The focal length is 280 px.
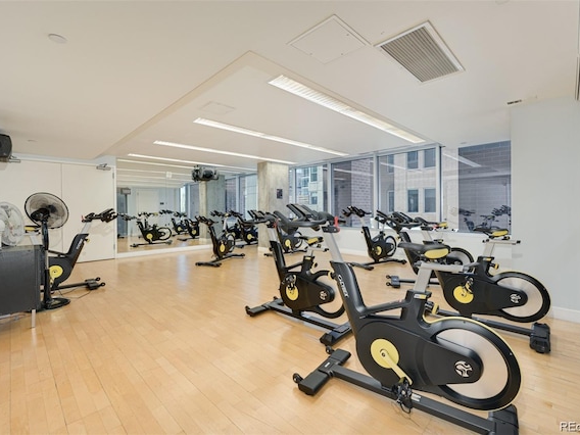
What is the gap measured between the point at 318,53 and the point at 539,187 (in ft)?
10.3

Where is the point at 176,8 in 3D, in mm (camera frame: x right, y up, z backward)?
(-716, 1320, -1798)

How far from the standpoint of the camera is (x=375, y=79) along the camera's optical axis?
2.83 metres

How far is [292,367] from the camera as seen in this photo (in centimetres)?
233

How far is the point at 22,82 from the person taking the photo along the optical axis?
2.83m

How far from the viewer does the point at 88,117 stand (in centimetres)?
392

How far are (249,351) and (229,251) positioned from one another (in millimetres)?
4645

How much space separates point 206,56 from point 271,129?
8.59 ft

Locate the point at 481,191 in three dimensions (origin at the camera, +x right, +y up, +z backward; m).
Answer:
(4.19, 0.57, -5.98)

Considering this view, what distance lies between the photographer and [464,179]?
621 cm

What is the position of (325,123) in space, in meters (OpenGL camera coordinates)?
(0.59, 1.57, -4.64)

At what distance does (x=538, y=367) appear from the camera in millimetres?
2227

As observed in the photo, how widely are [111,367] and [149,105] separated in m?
2.82

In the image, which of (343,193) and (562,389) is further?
(343,193)

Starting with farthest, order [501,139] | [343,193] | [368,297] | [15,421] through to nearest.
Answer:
[343,193] > [501,139] > [368,297] > [15,421]

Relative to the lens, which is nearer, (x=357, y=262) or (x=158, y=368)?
(x=158, y=368)

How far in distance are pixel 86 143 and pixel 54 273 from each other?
8.26 feet

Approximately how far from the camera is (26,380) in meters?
2.25

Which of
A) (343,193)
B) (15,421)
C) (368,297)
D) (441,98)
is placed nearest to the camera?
(15,421)

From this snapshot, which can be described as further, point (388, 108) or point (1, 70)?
point (388, 108)

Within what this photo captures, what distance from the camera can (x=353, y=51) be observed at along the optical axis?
7.61 ft

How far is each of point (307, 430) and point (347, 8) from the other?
8.66 ft

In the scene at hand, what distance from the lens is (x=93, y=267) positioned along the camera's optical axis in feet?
21.9
